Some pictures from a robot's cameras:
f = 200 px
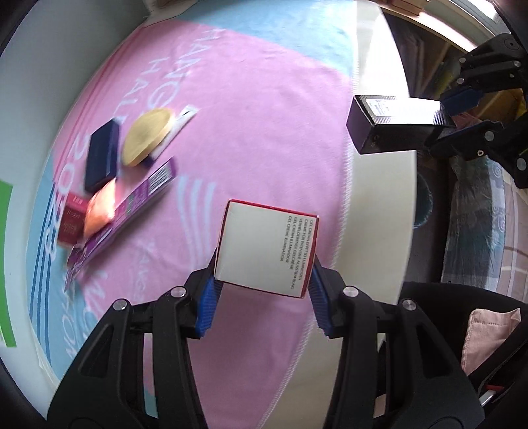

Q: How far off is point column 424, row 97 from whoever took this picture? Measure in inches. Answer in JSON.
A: {"estimate_in": 18.3}
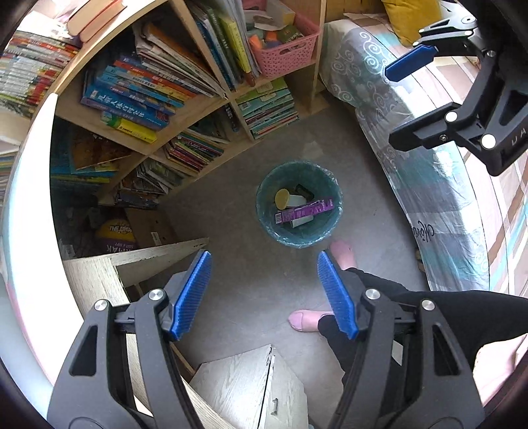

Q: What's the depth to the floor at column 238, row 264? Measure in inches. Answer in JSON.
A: {"estimate_in": 32.8}
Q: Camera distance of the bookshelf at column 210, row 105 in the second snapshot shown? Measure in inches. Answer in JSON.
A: {"estimate_in": 19.6}
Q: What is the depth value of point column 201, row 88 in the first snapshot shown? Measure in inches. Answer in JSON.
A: {"estimate_in": 7.8}
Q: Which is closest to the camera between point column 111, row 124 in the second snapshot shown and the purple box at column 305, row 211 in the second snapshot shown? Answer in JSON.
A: {"estimate": "point column 111, row 124 in the second snapshot shown"}
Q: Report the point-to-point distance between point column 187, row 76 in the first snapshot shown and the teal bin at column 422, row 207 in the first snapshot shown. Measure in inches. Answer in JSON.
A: {"estimate_in": 32.7}
